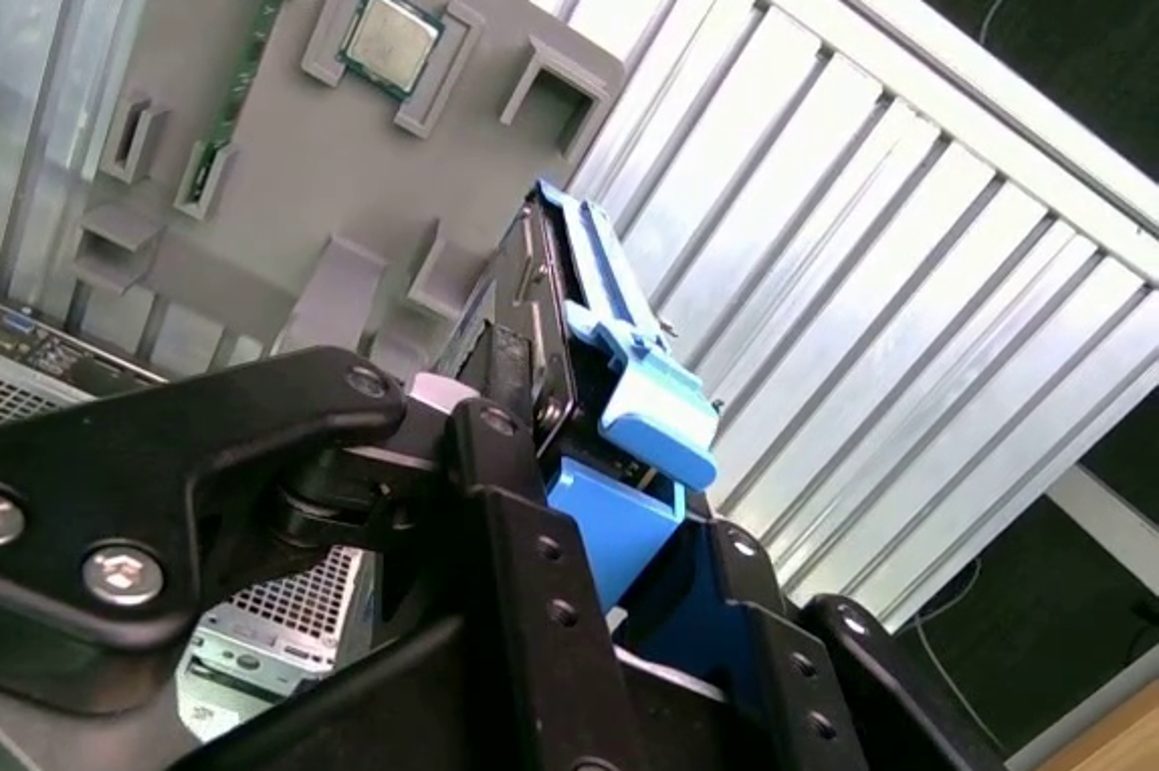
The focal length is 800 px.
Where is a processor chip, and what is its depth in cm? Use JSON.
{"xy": [394, 37], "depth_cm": 35.7}
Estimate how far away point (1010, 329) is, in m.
0.459
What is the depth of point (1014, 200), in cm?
42.2
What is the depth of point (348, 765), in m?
0.064
